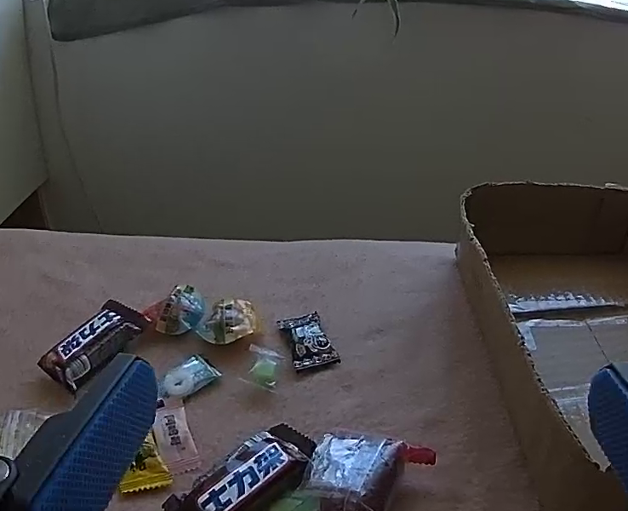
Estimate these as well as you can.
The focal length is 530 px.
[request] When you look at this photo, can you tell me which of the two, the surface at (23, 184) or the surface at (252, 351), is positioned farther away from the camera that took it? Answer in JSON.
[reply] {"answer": "surface at (23, 184)"}
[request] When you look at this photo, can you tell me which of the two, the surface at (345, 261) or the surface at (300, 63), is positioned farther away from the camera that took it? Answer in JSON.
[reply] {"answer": "surface at (300, 63)"}
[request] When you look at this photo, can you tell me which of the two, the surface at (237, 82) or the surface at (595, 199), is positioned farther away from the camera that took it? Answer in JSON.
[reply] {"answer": "surface at (237, 82)"}
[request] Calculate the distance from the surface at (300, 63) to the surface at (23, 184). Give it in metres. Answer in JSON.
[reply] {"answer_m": 0.505}
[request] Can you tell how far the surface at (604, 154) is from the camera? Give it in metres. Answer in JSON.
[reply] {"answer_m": 0.765}
